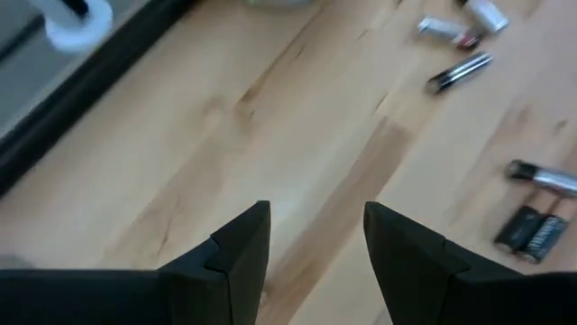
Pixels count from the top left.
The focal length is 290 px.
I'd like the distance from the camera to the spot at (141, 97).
24.8cm.

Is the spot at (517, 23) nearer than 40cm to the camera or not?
Yes.

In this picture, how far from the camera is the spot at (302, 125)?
23.5cm.

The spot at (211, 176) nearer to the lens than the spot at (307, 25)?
Yes.

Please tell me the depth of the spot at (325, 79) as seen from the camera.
24.5cm.

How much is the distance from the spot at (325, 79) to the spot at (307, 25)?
5.7cm.

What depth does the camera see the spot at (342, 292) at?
20.0cm.

